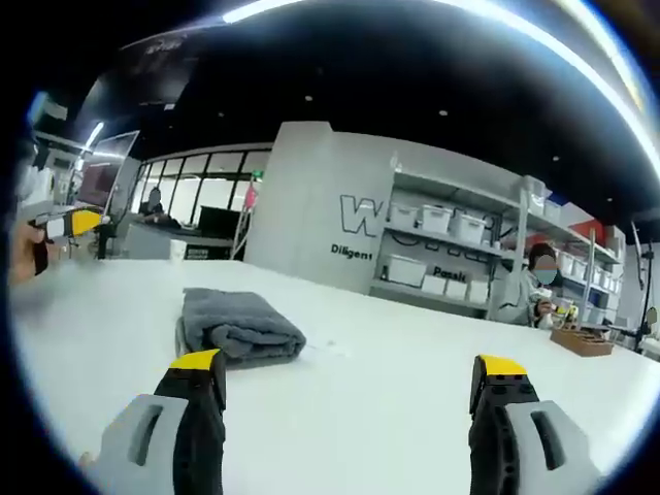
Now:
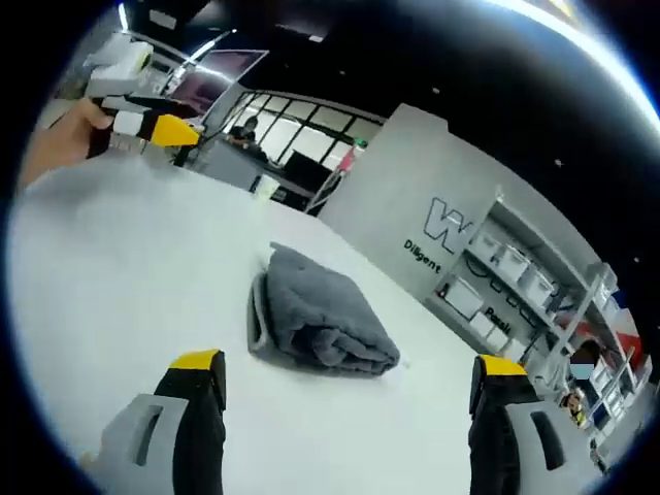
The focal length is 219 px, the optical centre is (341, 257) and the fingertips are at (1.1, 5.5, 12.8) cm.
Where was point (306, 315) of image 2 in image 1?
[202, 323]
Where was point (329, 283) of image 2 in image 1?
[229, 299]
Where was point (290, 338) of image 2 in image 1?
[199, 344]
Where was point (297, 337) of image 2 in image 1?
[205, 342]
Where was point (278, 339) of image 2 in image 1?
[192, 348]
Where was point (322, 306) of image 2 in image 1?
[216, 314]
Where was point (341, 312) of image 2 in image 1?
[235, 314]
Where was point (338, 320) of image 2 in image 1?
[228, 318]
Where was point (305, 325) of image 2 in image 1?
[203, 330]
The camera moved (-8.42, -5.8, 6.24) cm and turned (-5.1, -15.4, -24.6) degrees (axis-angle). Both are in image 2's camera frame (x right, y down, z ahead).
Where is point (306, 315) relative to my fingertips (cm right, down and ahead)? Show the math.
Same point in image 1: (202, 323)
Lens distortion: noticeable, but triangulation still works here
With the camera's turn undone = (202, 323) rotated by (5.1, 15.4, 24.6) degrees = (265, 252)
Shift in y = 252 - 315 = -63 px
Pixels from centre = 252 - 257 = -5 px
Depth = (focal length * move down - pixels from centre * move ahead) / shift = (219 * (-5.8) - (-5) * 6.24) / (-63) = (-1270.2 - (-31.2)) / (-63) = -1239 / (-63) = 19.7 cm
Right of the camera ≈ -3.2 cm
Down from the camera ≈ 5.4 cm
Offset = (right, down, depth) - fingertips = (-3.2, 5.4, 19.7) - (1.1, 5.5, 12.8) = (-4.3, -0.1, 6.9) cm
Would the fingertips close on that exact spot? no
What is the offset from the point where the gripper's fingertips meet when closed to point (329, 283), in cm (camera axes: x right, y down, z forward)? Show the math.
Same point in image 1: (229, 299)
Lens distortion: noticeable, but triangulation still works here
With the camera's turn undone = (229, 299) rotated by (5.1, 15.4, 24.6) degrees = (292, 243)
Shift in y = 243 - 283 = -40 px
Pixels from centre = 243 - 257 = -14 px
Depth = (focal length * move down - pixels from centre * move ahead) / shift = (219 * (-5.8) - (-14) * 6.24) / (-40) = (-1270.2 - (-87.36)) / (-40) = -1182.84 / (-40) = 29.6 cm
Right of the camera = (x - centre x) * depth / focal length = (329 - 341) * 29.6 / 219 = -1.6 cm
Down from the camera = (y - centre y) * depth / focal length = (283 - 257) * 29.6 / 219 = 3.5 cm
Offset = (right, down, depth) - fingertips = (-1.6, 3.5, 29.6) - (1.1, 5.5, 12.8) = (-2.7, -2.0, 16.8) cm
Would the fingertips close on that exact spot? no
